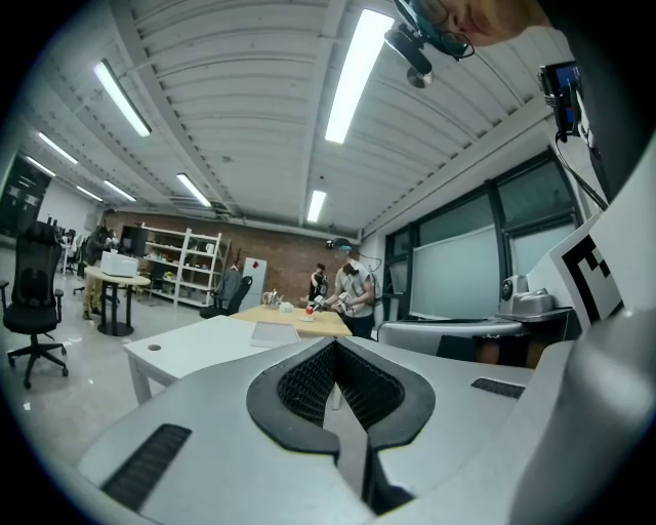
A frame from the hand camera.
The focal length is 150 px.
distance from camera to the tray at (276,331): 0.88 meters.
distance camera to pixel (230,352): 0.53 meters.
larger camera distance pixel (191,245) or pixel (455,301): Pixel (191,245).
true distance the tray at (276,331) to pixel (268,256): 3.61 meters.
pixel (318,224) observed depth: 4.44 meters.
